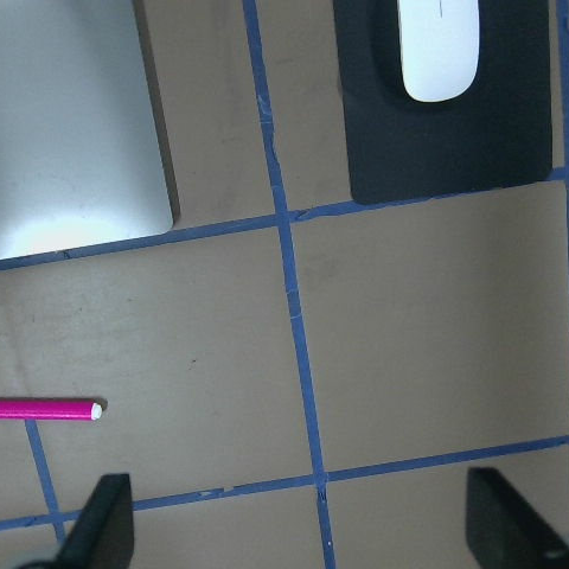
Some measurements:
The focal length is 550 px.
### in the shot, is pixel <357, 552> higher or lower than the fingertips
Lower.

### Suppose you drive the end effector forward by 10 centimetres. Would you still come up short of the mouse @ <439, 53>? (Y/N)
Y.

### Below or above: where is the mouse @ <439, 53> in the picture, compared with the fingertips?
Above.

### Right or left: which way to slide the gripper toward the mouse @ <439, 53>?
Right.

